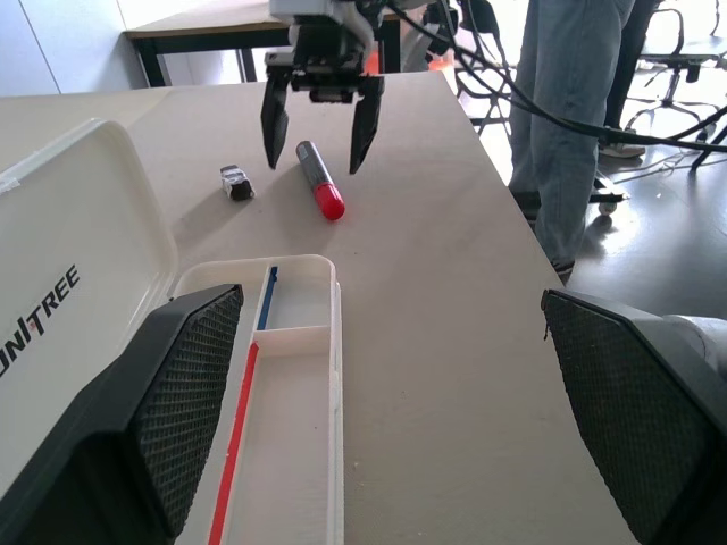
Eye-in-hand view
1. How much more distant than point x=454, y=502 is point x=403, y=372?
Around 5.0cm, I think.
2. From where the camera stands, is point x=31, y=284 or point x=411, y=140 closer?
I'd say point x=31, y=284.
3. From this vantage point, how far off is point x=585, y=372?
About 8.4cm from the camera.
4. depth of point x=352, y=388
I'd say 19.7cm.
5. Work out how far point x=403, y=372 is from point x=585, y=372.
It's about 12.3cm.
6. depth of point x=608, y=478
About 7.7cm from the camera.
